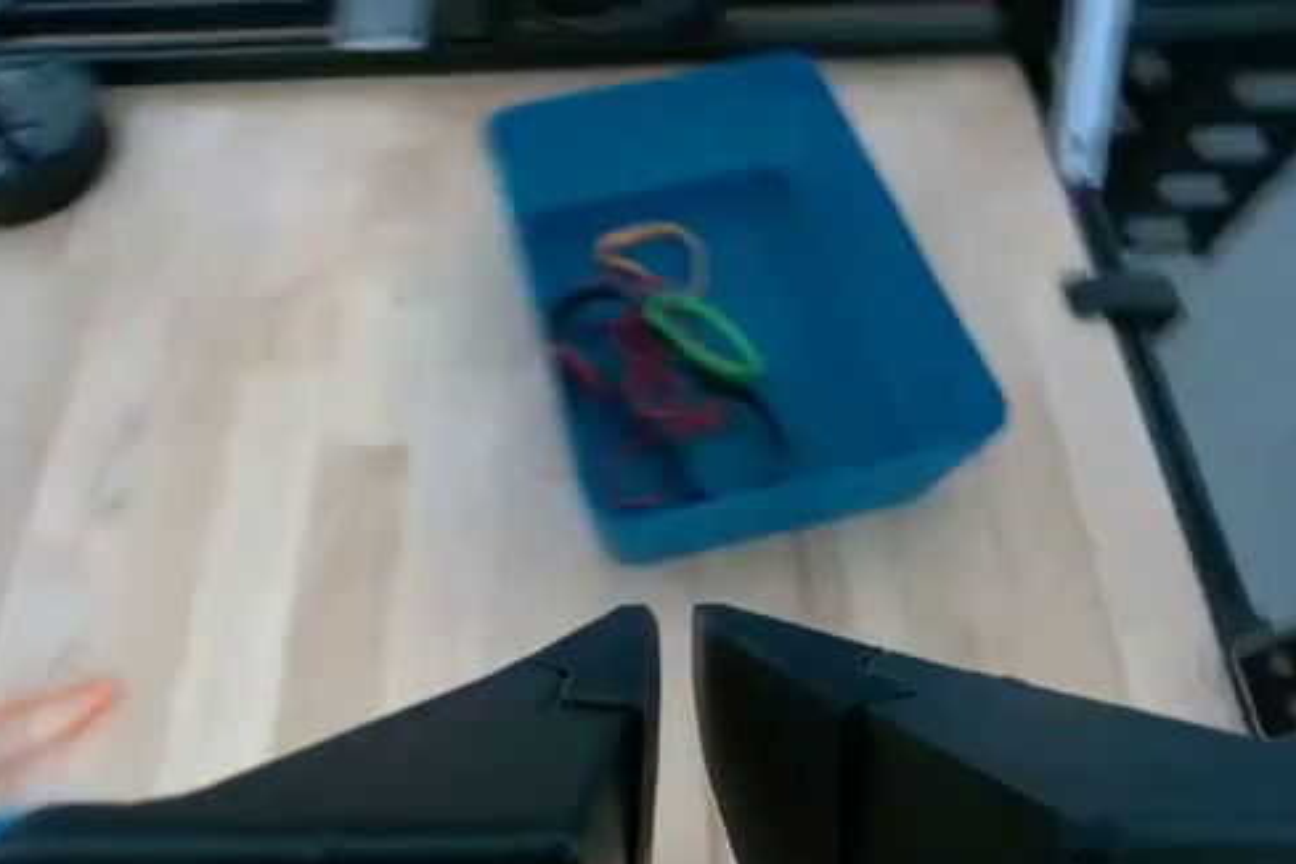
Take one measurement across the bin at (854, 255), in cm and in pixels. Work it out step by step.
Physical size ≈ 19.1 cm
Edges: (550, 347), (919, 247)
Size in the image = √((919 − 550)² + (347 − 247)²) = 382 px
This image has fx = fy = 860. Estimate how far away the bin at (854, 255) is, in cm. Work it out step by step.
Depth = focal length × physical size / size in the image = 860 × 19.1 / 382 = 43.0 cm
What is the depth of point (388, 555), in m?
0.41
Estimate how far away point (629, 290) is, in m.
0.47
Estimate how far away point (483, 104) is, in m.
0.55
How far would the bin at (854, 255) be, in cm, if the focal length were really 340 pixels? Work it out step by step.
Depth = focal length × physical size / size in the image = 340 × 19.1 / 382 = 17.0 cm
